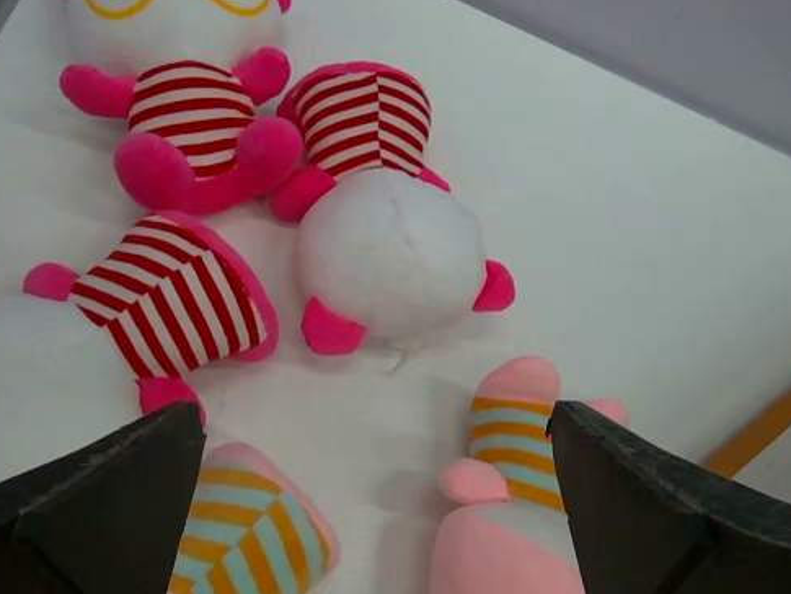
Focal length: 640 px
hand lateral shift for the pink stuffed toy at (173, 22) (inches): left 5
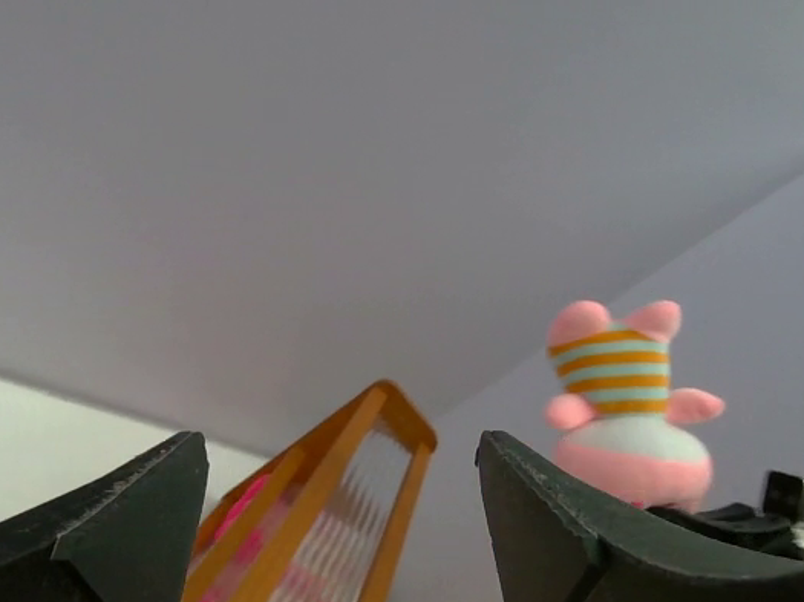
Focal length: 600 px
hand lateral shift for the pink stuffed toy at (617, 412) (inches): right 8
